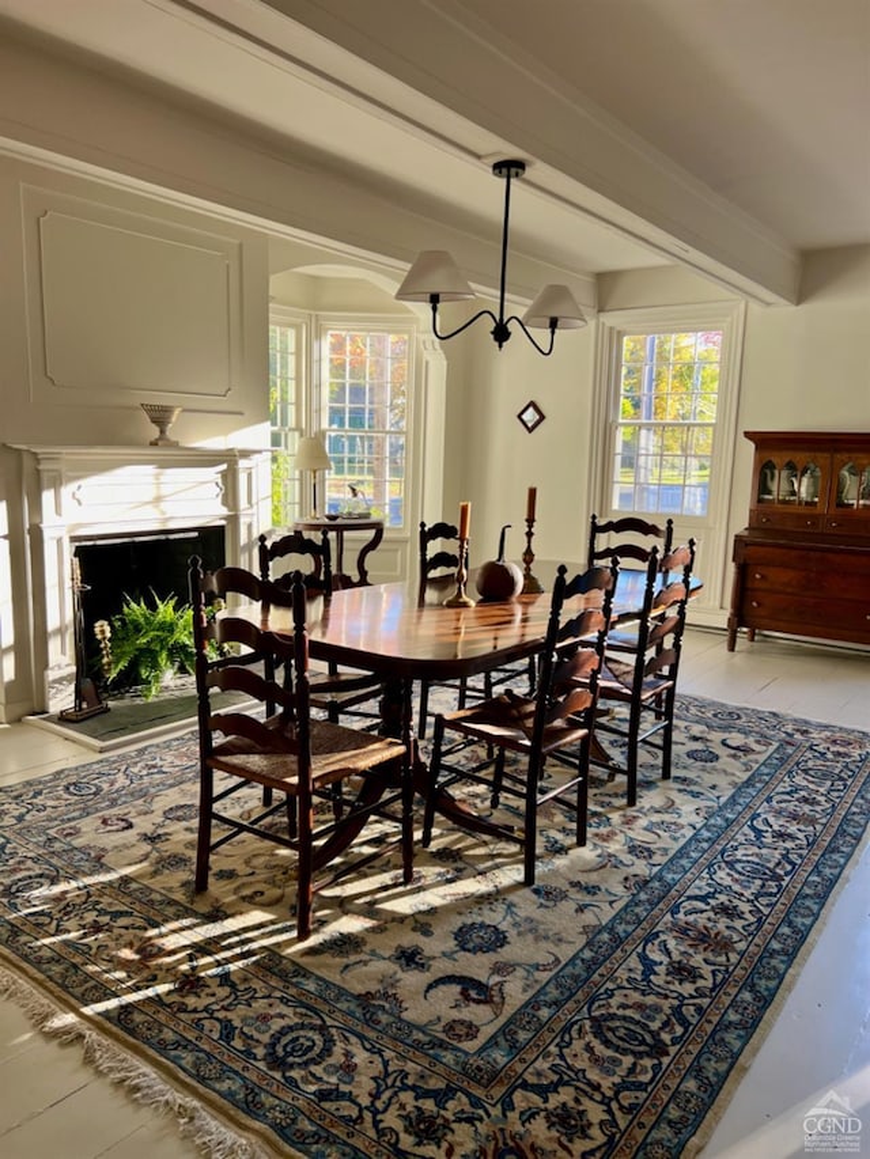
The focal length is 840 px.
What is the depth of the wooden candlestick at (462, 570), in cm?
347.5
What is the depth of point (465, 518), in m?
3.38
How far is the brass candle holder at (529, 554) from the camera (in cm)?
395.1
